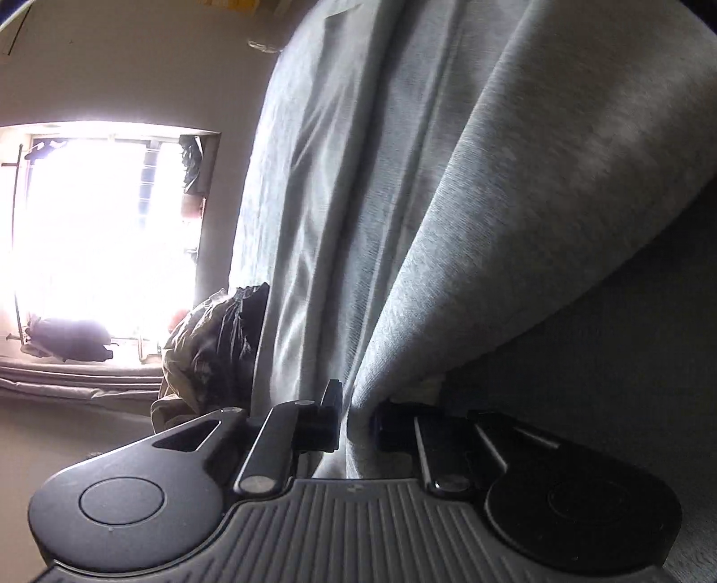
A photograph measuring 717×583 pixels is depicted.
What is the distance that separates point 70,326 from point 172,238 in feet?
3.381

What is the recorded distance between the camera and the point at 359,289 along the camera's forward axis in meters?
0.251

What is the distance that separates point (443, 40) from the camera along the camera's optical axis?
0.164 meters

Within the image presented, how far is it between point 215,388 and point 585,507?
64.0 centimetres

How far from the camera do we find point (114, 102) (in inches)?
44.89

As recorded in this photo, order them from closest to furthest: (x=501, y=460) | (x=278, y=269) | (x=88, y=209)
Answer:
(x=501, y=460), (x=278, y=269), (x=88, y=209)

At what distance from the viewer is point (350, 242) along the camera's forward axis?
0.886 feet

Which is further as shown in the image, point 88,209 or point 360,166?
point 88,209

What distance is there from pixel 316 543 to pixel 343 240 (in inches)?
10.11

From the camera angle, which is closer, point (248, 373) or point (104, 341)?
point (248, 373)

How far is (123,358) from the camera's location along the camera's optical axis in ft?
6.449

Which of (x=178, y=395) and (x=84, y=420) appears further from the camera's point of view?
(x=84, y=420)

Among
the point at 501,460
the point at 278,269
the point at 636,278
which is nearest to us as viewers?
the point at 501,460

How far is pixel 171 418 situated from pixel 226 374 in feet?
0.628

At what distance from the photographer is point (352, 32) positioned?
29.3 cm

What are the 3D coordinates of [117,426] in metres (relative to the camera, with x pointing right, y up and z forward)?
(-1.513, -0.744, 1.641)

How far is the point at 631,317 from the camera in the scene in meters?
0.084

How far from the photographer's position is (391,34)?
0.210m

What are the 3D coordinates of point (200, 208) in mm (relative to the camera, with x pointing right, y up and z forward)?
(-950, 620, 1846)

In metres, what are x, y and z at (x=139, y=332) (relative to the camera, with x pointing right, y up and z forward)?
(-1.728, -0.191, 2.279)

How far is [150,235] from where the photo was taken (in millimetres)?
2147

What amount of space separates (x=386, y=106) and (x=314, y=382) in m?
0.258

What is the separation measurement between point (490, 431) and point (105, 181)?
2.758 meters
